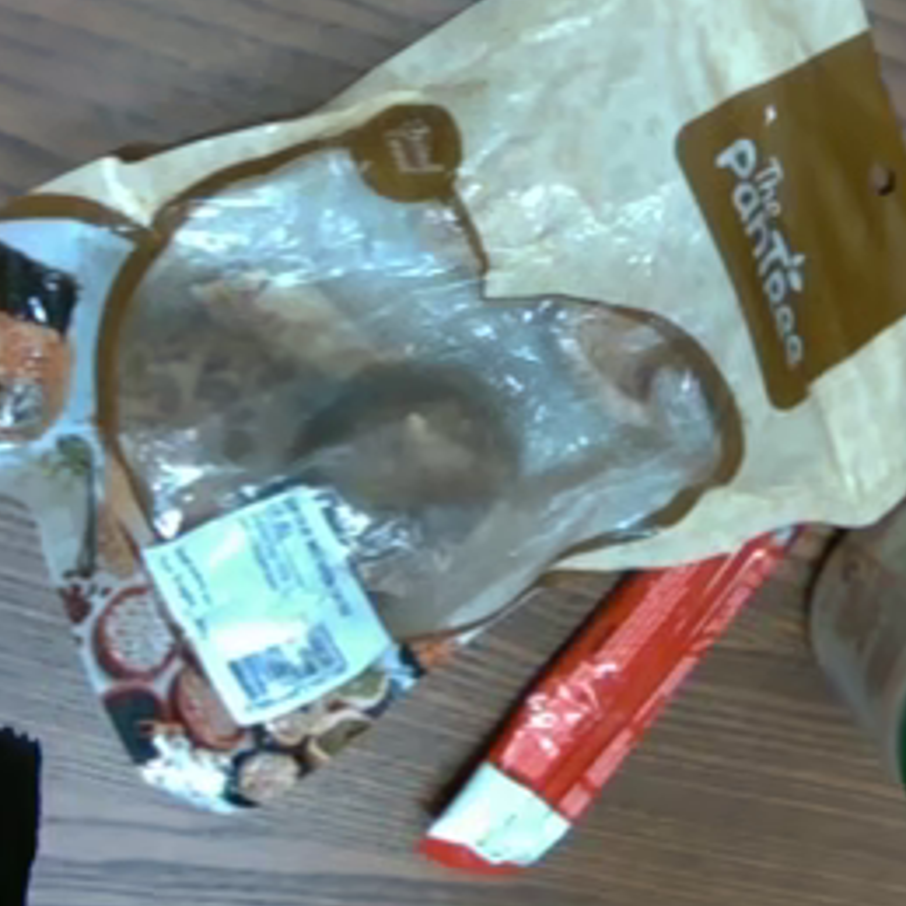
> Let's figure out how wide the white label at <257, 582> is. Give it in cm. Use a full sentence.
To fit around the white label at <257, 582>, the fingers should spread 3.8 cm.
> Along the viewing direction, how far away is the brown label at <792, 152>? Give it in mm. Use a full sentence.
From where the picture was taken, the brown label at <792, 152> is about 256 mm away.
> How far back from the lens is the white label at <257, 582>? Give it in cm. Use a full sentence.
The z-distance from the camera to the white label at <257, 582> is 24.7 cm.
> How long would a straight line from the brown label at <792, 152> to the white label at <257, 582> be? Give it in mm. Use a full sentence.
In the real scene, the brown label at <792, 152> and the white label at <257, 582> are separated by 152 mm, point to point.
